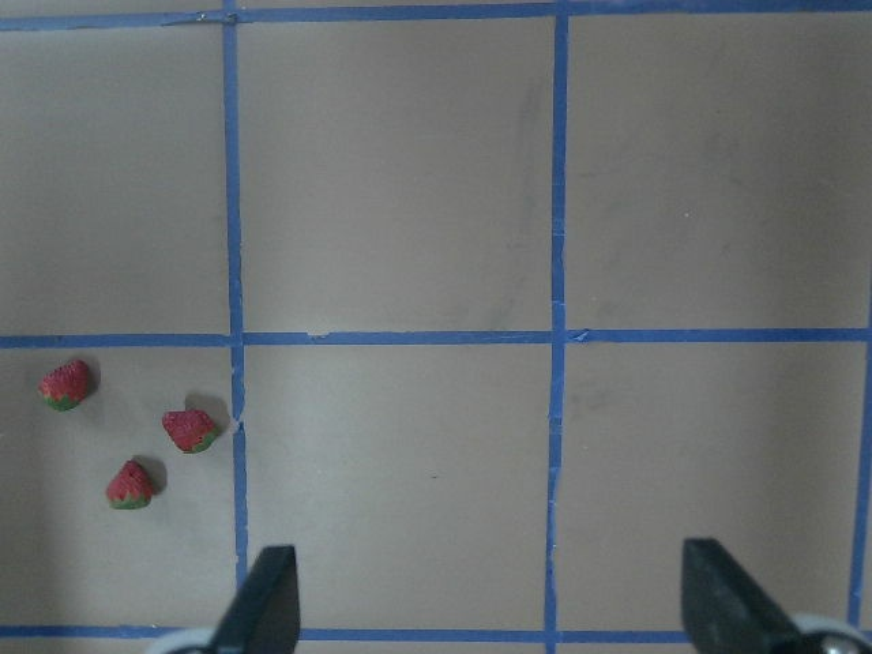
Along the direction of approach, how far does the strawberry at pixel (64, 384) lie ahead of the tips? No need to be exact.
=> 30 centimetres
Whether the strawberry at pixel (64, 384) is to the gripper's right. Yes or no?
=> No
